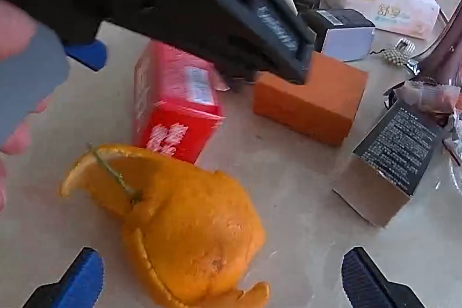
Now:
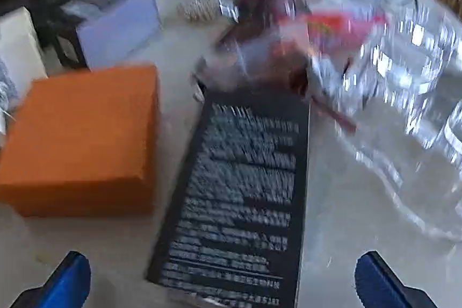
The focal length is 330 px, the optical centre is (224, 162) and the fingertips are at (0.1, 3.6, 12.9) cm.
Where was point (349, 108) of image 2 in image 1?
out of view
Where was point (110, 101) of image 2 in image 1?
[339, 76]
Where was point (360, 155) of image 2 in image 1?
[457, 183]
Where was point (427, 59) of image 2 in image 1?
out of view
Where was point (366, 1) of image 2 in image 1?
out of view
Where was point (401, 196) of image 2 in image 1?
out of view
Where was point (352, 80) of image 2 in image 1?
out of view
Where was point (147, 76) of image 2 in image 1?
[362, 75]
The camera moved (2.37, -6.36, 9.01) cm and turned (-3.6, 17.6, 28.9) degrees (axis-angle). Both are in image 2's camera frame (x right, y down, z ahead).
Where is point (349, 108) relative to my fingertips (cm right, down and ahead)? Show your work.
Match in image 1: out of view, so can't triangulate
Depth by eye ≈ 15.8 cm
Right of the camera ≈ 6.4 cm
Down from the camera ≈ -2.7 cm
From the fingertips = (right, down, depth) - fingertips = (6.4, -2.7, 15.8) - (0.1, 3.6, 12.9) = (6.3, -6.3, 2.9) cm
If I closed now, would that point be between the fingertips? no
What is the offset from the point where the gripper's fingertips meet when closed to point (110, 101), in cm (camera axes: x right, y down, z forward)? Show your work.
Match in image 1: (339, 76)
Lens distortion: too large to triangulate
Depth by eye ≈ 13.8 cm
Right of the camera ≈ -5.0 cm
Down from the camera ≈ -2.7 cm
From the fingertips = (right, down, depth) - fingertips = (-5.0, -2.7, 13.8) - (0.1, 3.6, 12.9) = (-5.1, -6.3, 0.9) cm
If I closed now, would that point be between the fingertips? no
